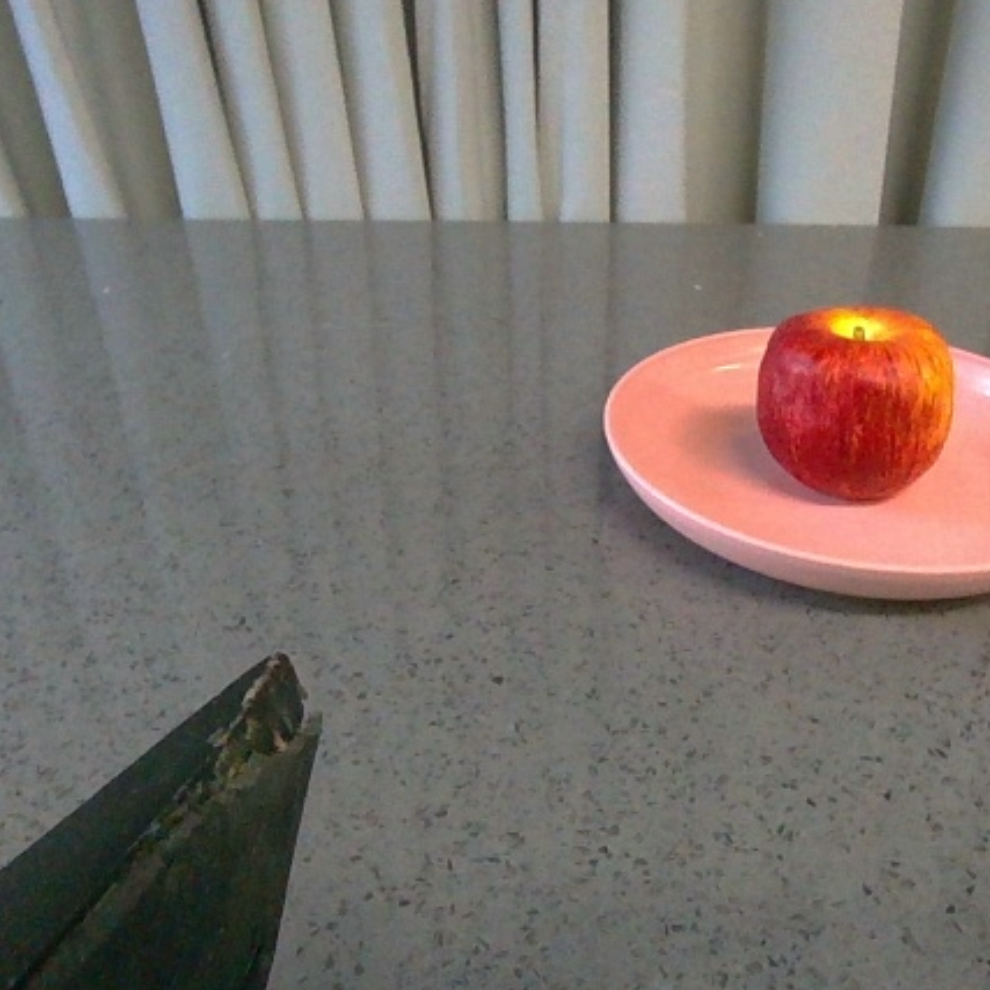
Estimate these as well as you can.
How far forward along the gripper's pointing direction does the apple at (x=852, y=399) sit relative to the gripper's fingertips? 20.6 cm
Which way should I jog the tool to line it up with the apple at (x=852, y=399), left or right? right
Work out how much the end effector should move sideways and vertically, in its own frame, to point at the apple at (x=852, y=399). 8.0 cm to the right, 6.6 cm down
